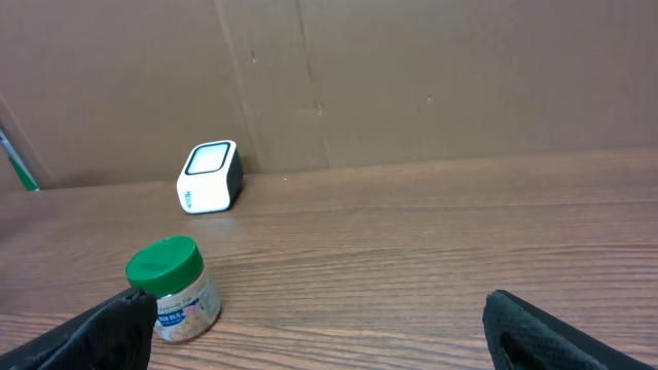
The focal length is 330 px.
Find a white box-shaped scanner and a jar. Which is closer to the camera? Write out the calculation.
White box-shaped scanner: pixel (209, 184), depth ~ 54.9 cm
Jar: pixel (166, 268), depth ~ 29.9 cm
Compare the depths: 29.9 < 54.9
Closer to the camera: jar
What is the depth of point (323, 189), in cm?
57.6
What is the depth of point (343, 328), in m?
0.31
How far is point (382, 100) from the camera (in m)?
0.58
